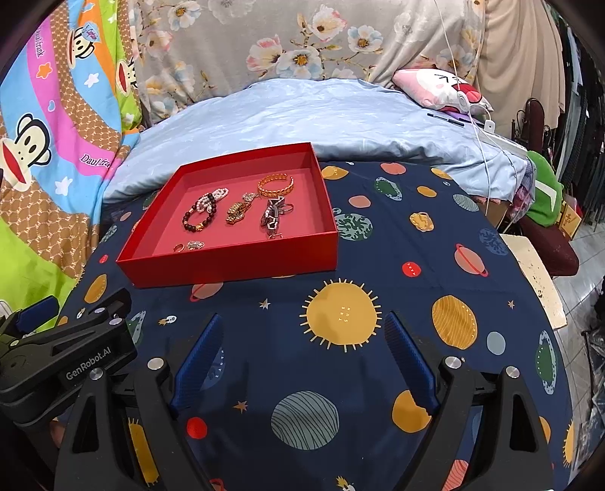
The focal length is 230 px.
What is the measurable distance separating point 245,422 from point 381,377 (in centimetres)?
11.0

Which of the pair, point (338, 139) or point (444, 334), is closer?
point (444, 334)

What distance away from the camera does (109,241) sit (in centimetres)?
31.9

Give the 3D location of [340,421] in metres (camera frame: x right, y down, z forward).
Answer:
(0.027, 0.120, 0.136)

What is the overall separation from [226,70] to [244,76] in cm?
9.8

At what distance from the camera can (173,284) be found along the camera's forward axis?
23.1cm

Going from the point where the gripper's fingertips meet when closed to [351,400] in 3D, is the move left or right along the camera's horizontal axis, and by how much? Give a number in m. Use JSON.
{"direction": "right", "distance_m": 0.034}

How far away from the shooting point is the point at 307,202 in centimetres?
31.9

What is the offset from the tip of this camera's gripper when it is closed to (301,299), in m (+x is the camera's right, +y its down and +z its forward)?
(-0.003, 0.005, 0.082)

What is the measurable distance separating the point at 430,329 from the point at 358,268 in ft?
0.31

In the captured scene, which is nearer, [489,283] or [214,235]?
[489,283]

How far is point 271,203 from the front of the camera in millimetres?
299

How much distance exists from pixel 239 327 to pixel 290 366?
59 millimetres

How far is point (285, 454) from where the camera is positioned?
120mm

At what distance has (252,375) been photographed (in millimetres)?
166

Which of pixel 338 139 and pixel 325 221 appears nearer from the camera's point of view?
pixel 325 221

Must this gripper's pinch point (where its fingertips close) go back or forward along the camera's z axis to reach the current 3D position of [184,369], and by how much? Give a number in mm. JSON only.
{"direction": "back", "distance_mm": 64}

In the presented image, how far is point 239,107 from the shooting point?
746mm

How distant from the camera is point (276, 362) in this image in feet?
0.57

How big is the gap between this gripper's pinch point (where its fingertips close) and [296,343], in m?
0.07

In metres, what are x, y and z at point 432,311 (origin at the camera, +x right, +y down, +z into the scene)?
(0.118, 0.052, 0.188)

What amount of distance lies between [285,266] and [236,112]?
0.73m

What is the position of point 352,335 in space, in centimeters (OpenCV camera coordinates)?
(4.0, 6.7, 18.3)

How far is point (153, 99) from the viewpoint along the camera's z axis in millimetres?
801

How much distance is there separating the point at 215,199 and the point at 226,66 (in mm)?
961

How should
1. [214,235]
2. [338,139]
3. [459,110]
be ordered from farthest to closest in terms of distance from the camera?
1. [459,110]
2. [338,139]
3. [214,235]

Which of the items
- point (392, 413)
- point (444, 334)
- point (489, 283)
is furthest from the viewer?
point (489, 283)
